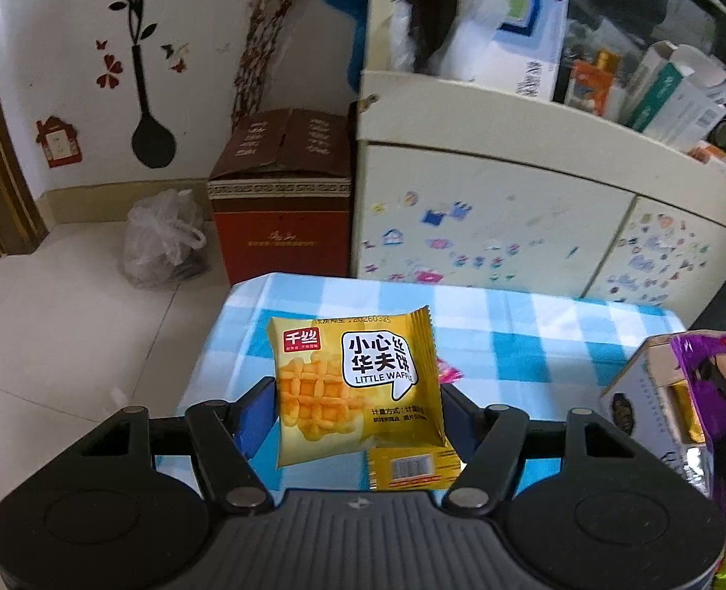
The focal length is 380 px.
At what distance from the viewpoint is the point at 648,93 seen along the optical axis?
22.7cm

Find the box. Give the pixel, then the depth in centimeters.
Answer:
(639, 398), 23.2 centimeters

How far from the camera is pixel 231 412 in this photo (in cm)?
10.1

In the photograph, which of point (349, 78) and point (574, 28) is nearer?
point (574, 28)

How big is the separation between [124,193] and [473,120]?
2.956 feet

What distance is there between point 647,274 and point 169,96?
90.8 centimetres

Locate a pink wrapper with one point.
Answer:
(446, 370)

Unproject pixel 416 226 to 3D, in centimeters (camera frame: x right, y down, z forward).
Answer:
(4.8, -6.1, 32.8)

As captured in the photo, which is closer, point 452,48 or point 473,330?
point 452,48

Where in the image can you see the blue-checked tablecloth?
[522,337]

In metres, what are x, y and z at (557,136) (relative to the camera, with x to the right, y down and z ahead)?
(0.156, -0.128, 0.254)

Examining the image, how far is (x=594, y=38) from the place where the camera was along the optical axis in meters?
0.255

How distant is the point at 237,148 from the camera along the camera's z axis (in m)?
0.533

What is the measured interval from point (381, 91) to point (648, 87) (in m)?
0.247

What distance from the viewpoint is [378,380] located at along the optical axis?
0.132 m

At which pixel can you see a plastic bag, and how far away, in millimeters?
[160, 241], 629 millimeters

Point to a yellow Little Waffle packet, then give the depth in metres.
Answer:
[355,388], 0.129 metres

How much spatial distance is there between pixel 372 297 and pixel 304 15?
55.6 centimetres

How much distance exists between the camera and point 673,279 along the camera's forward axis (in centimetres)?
34.8

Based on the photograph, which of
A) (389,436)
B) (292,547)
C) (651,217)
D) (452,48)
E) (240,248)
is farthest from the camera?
(240,248)

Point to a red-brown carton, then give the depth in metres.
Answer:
(281, 206), 0.512 metres

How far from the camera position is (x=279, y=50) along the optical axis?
0.588m

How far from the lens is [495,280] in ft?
1.206
